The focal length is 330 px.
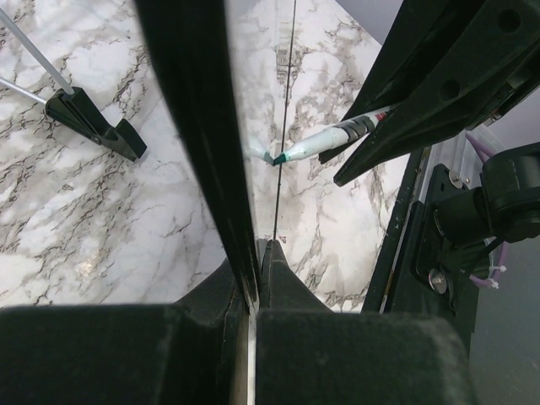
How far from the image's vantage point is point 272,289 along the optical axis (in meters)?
0.088

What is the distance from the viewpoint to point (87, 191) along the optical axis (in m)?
0.248

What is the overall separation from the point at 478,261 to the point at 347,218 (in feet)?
0.747

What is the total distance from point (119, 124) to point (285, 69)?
0.775 feet

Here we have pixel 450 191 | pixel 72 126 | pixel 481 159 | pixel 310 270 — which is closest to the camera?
pixel 72 126

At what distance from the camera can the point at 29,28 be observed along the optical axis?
0.894 ft

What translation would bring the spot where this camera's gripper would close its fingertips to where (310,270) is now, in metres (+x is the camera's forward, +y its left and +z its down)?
(0.170, -0.043, 0.043)

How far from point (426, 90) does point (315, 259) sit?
210 mm

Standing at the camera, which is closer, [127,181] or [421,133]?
[421,133]

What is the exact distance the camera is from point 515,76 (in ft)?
0.484

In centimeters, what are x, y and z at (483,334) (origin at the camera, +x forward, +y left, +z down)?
(40.6, -26.3, 15.9)

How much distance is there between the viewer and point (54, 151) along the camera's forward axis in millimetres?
247

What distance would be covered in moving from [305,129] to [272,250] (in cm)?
28.3

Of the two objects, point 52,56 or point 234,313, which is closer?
point 234,313

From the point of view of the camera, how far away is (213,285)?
90mm

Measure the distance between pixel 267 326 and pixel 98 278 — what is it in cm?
23.7

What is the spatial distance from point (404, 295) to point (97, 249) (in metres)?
0.311

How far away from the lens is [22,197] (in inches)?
8.92

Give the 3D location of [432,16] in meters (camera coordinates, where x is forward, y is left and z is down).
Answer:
(0.133, -0.065, -0.077)

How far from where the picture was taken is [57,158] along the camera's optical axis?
0.809 feet

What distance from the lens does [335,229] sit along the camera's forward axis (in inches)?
13.94

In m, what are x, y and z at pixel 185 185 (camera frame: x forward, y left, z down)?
(0.288, 0.076, -0.019)

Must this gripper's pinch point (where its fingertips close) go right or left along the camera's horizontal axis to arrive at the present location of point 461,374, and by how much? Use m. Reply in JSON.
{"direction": "right", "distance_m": 0.023}

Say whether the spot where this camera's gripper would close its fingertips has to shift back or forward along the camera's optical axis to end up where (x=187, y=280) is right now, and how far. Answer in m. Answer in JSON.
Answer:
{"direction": "forward", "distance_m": 0.111}

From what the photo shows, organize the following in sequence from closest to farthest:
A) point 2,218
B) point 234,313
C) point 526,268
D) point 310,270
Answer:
point 234,313 → point 2,218 → point 310,270 → point 526,268

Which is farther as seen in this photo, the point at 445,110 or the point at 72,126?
the point at 72,126

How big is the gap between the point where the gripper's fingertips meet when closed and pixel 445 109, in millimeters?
120
